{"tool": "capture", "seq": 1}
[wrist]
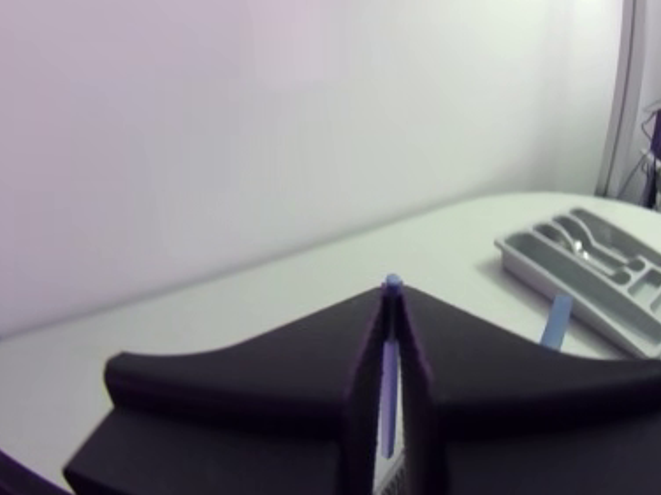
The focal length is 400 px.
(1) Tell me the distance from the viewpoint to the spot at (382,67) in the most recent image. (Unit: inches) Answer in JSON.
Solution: {"estimate_in": 27}
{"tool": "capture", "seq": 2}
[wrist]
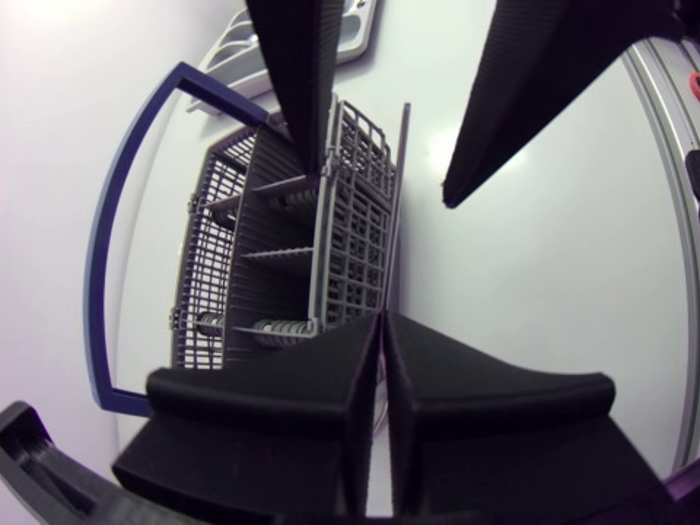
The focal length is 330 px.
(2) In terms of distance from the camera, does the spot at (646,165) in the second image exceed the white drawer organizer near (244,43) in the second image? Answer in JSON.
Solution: {"estimate": false}
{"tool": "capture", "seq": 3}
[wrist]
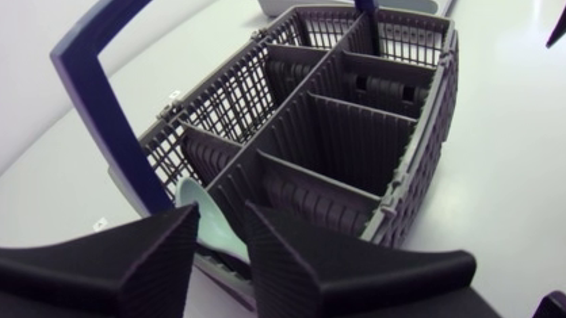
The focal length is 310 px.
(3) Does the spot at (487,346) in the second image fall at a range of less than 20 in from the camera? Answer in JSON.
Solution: {"estimate": true}
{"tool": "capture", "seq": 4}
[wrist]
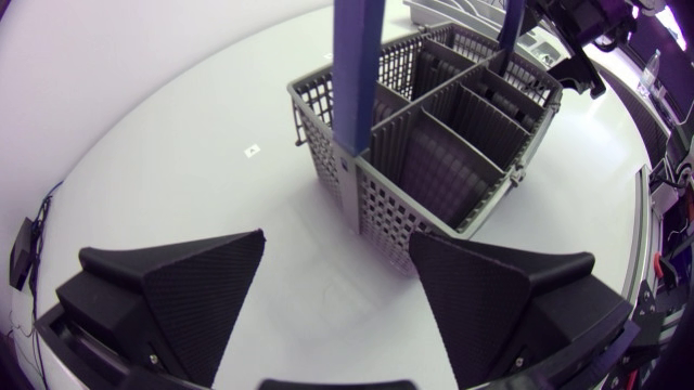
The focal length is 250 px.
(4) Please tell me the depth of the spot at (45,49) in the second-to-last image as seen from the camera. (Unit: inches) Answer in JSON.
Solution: {"estimate_in": 18}
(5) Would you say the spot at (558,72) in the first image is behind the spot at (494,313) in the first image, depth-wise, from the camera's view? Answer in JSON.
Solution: {"estimate": true}
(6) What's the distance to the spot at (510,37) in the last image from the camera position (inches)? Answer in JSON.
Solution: {"estimate_in": 7}
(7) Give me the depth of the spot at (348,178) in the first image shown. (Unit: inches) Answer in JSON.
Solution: {"estimate_in": 30}
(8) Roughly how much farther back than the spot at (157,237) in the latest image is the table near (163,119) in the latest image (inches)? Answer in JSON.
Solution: {"estimate_in": 5}
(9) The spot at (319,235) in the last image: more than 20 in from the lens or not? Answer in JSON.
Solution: {"estimate": false}
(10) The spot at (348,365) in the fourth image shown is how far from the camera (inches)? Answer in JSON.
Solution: {"estimate_in": 6}
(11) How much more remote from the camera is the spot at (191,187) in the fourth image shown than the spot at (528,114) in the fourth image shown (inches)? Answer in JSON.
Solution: {"estimate_in": 4}
